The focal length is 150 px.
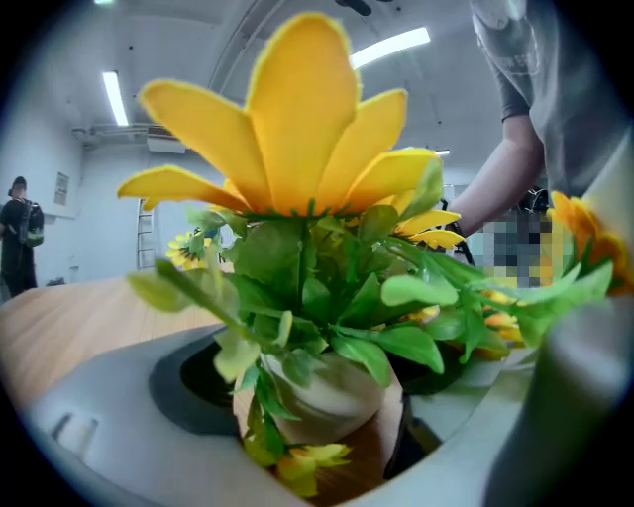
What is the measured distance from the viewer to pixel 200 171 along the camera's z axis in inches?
115.44

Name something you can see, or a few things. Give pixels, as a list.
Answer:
- pale round pot (331,390)
